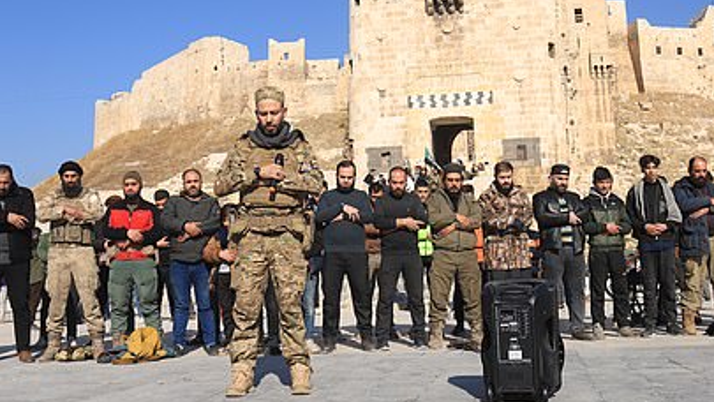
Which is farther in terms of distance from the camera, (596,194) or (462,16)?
(462,16)

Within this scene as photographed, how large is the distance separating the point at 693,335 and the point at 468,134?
1379 inches

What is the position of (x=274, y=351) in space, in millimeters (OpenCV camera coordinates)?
(-751, 1371, 7068)

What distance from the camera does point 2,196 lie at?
7204 mm

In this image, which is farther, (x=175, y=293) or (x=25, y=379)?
(x=175, y=293)

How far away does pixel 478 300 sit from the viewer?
23.8 ft

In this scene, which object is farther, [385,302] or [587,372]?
[385,302]

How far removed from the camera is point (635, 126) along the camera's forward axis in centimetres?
5069

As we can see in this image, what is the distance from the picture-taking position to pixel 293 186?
4961 millimetres

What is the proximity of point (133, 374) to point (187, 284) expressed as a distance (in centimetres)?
164

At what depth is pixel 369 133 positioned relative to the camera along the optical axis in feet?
93.0

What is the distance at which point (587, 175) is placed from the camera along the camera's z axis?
93.8 ft

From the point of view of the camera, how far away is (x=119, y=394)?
4929 mm

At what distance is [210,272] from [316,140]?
4226 centimetres

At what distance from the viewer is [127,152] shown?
201ft

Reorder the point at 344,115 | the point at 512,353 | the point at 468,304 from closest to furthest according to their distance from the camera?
the point at 512,353 → the point at 468,304 → the point at 344,115

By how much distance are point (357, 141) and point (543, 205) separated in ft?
70.1

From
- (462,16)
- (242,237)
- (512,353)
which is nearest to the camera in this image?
(512,353)

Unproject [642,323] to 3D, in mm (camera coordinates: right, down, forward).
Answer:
(3186, 1366, 8484)

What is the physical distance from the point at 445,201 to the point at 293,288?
273cm

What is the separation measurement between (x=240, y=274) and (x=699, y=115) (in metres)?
54.3

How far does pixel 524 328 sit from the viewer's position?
4285 mm

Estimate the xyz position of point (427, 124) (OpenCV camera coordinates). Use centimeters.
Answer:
(256, -278, 2777)
